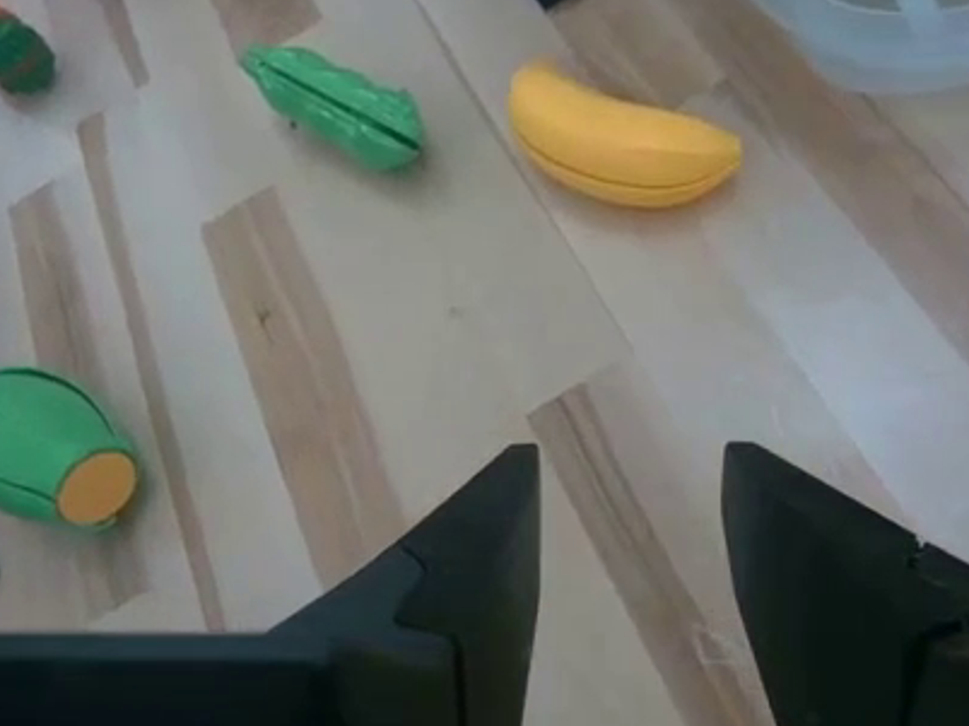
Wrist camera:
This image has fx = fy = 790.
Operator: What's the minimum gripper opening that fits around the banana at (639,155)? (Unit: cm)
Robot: 3.5 cm
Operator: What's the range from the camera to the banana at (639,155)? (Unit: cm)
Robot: 27.1 cm
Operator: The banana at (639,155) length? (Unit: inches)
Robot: 3.3 in
